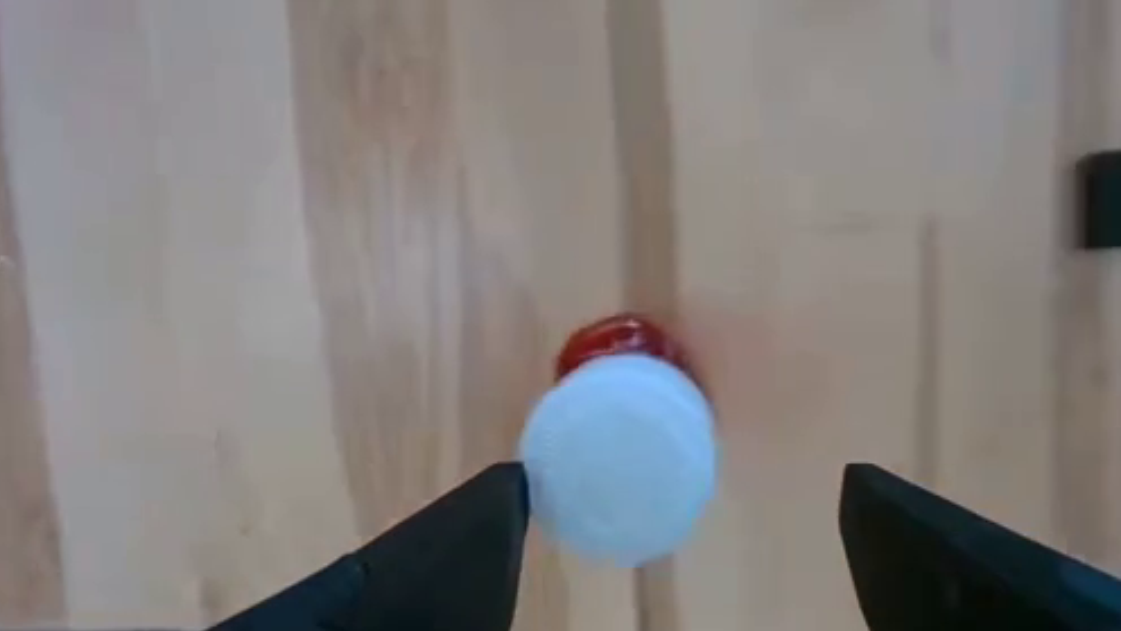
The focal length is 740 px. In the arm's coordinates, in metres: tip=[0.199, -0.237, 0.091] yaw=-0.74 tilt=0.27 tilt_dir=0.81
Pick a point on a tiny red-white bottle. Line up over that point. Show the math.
Tiny red-white bottle: at (620, 446)
Going straight down, the gripper lands at: (687, 500)
Gap right in the picture ≈ -0.010 m
Gap up in the picture ≈ 0.008 m
Picture right, in the arm's axes = (cos(yaw), sin(yaw)) = (cos(-0.74), sin(-0.74)) = (0.738, -0.674)
Picture up, in the arm's axes = (-sin(yaw), cos(yaw)) = (0.674, 0.738)
Move = gap right × picture right + gap up × picture up = -0.010 × (0.738, -0.674) + 0.008 × (0.674, 0.738) = (-0.002, 0.013) m
Goal = tip + move = (0.199, -0.237) + (-0.002, 0.013) = (0.197, -0.224) m
Distance to move = √((-0.002)² + 0.013²) = 0.013 m
Already lined up (within 0.02 m)? 0.013 < 0.02, so yes
